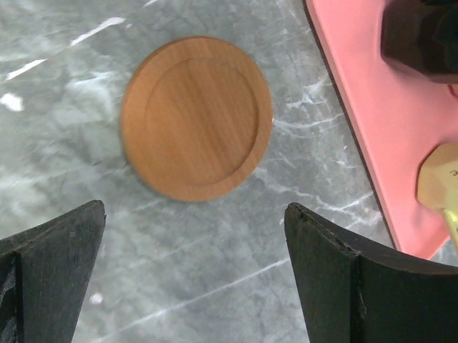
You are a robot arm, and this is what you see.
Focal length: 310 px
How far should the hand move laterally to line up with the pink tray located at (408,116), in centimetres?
About 17.3 centimetres right, I think.
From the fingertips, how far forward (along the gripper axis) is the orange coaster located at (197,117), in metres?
Approx. 0.048 metres.
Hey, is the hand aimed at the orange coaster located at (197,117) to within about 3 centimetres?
yep
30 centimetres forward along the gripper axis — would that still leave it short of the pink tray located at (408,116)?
nope
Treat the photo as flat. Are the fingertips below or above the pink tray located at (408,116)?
In the photo, the fingertips are below the pink tray located at (408,116).
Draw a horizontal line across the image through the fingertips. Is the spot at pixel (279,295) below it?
Yep.
